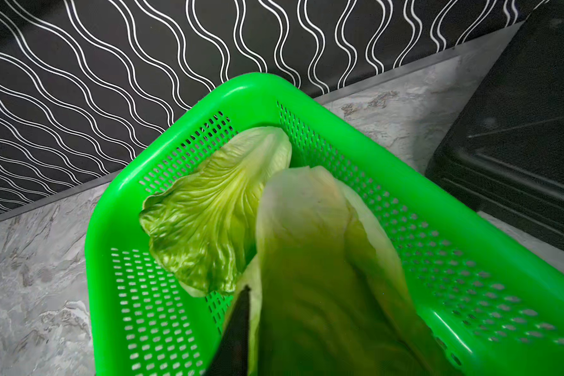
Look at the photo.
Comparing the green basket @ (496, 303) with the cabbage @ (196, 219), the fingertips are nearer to the cabbage.
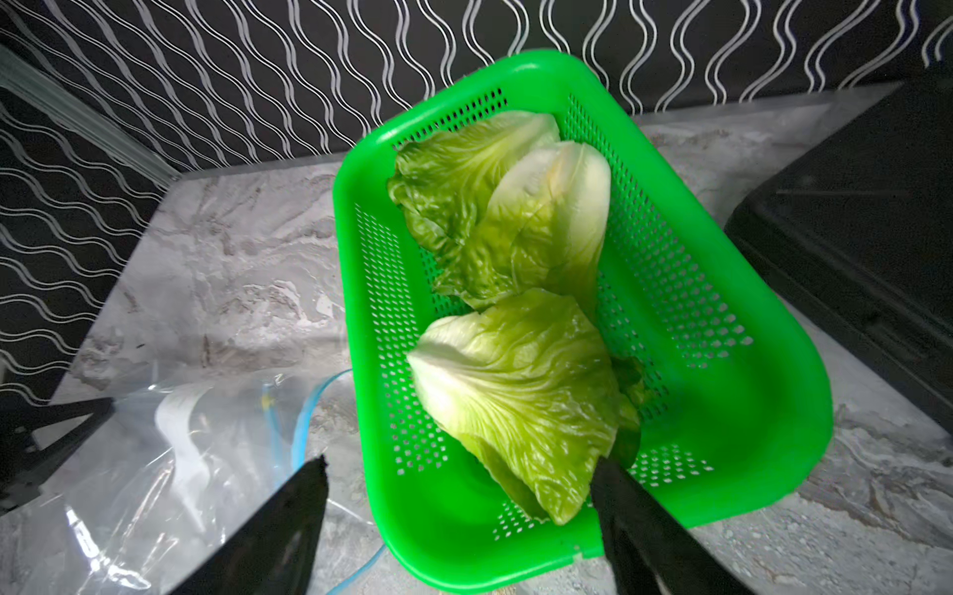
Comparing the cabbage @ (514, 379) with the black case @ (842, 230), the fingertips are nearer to the cabbage.
